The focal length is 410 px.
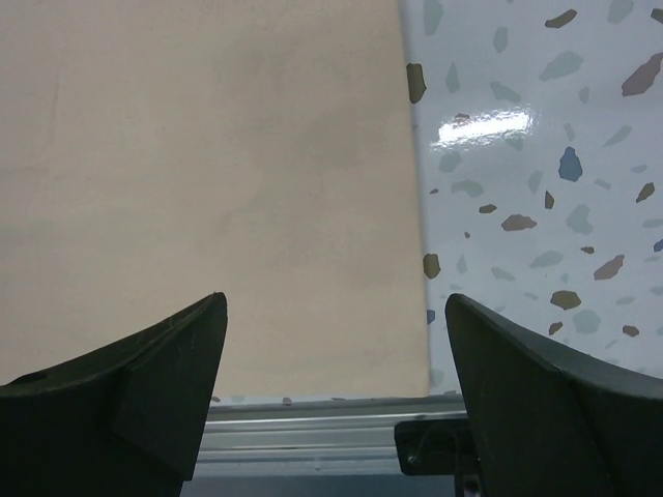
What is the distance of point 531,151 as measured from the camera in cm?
23.3

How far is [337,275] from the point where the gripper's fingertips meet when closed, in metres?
0.137

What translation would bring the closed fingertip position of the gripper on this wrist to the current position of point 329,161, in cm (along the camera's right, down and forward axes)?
(-0.4, -7.4, 9.4)

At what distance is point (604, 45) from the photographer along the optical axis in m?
0.202

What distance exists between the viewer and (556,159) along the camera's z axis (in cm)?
23.4

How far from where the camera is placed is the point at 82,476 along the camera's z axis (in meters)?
0.069

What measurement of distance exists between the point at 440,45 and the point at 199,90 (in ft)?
0.439

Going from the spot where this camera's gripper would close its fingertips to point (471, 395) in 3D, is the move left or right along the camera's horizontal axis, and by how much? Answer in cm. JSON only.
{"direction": "right", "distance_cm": 4.1}

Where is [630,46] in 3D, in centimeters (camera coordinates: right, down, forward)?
(14.5, -10.4, 20.1)

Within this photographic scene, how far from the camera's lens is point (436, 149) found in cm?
23.7

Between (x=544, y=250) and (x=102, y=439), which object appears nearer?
(x=102, y=439)

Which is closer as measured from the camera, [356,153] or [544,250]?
[356,153]

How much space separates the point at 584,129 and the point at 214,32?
207mm

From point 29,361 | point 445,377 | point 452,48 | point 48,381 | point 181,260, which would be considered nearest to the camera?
point 48,381

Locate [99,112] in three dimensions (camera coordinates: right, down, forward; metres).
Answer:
(-0.143, -0.085, 0.240)

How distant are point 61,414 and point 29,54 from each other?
9.87 inches

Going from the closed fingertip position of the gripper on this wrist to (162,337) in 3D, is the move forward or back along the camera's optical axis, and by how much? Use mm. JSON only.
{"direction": "back", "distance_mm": 48}

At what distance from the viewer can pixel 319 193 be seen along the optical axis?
10.03 inches

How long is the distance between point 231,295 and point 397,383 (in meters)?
0.154

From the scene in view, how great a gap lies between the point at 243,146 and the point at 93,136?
94 mm

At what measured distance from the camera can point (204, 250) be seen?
0.284 m

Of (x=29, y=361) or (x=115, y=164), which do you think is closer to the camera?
(x=115, y=164)

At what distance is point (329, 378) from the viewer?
343mm

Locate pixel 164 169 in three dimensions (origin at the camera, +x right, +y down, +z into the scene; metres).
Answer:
(-0.110, -0.054, 0.254)

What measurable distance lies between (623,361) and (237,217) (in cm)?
30.6

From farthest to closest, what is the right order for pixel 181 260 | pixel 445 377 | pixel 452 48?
1. pixel 445 377
2. pixel 181 260
3. pixel 452 48

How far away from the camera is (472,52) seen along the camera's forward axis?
209 millimetres
